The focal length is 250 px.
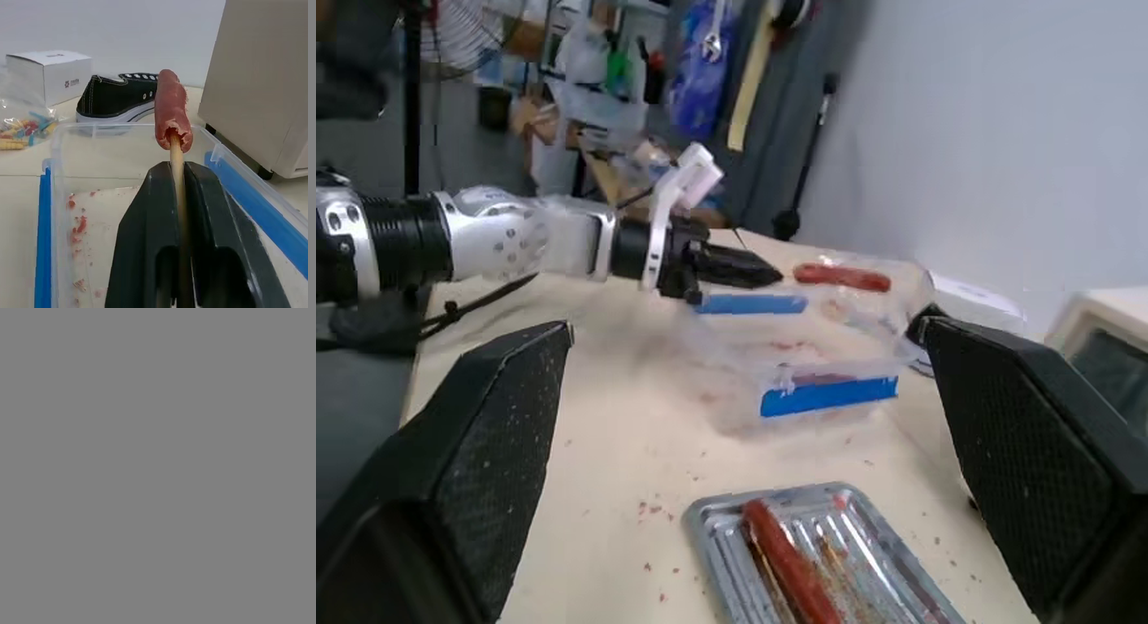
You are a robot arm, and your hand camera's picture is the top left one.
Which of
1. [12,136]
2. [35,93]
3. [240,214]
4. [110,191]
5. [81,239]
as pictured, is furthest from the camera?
[35,93]

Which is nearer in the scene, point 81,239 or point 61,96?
point 81,239

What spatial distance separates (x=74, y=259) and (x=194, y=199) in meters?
0.129

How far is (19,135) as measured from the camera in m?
0.279

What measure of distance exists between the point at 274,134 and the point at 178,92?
168 millimetres

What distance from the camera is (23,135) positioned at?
0.921 ft

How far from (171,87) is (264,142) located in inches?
6.85

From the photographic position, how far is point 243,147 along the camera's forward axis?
0.301 metres

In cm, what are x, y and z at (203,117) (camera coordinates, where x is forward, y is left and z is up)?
(39.0, -7.6, 5.7)

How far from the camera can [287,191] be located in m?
0.267

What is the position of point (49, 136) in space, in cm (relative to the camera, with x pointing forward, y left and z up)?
(29.6, 12.2, 2.1)

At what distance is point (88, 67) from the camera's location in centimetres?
46.2

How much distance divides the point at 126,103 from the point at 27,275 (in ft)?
0.780

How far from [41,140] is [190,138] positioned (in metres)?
0.226

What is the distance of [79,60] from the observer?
0.431 meters

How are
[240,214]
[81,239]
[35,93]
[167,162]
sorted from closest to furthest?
[240,214] → [167,162] → [81,239] → [35,93]

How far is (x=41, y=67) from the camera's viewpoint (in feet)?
1.244

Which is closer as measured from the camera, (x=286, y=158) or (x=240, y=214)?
(x=240, y=214)

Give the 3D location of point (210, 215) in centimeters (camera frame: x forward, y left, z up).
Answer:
(6.2, -1.4, -1.5)

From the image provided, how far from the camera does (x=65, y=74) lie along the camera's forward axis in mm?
409

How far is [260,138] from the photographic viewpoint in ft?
0.906

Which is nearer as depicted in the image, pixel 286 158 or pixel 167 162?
pixel 167 162

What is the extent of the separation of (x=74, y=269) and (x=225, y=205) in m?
0.131
